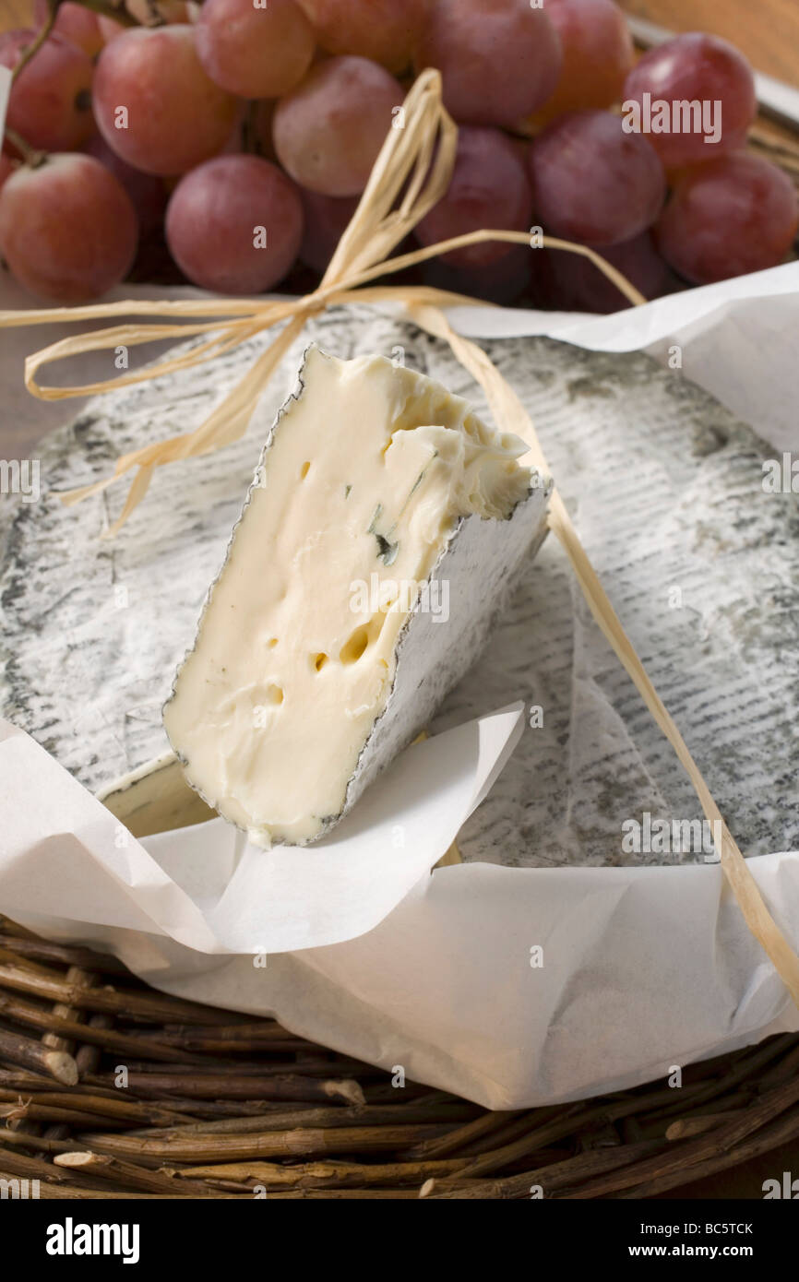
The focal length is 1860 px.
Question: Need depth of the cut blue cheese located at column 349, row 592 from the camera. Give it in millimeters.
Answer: Its depth is about 239 mm.

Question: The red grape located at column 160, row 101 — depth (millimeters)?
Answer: 309 mm.

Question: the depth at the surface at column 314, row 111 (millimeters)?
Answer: I'd estimate 303 mm.

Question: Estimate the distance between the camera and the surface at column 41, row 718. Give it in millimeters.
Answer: Estimated at 266 mm.

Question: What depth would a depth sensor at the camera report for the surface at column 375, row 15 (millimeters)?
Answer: 303 mm.

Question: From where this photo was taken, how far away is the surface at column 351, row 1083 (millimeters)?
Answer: The camera is 251 mm from the surface at column 351, row 1083.

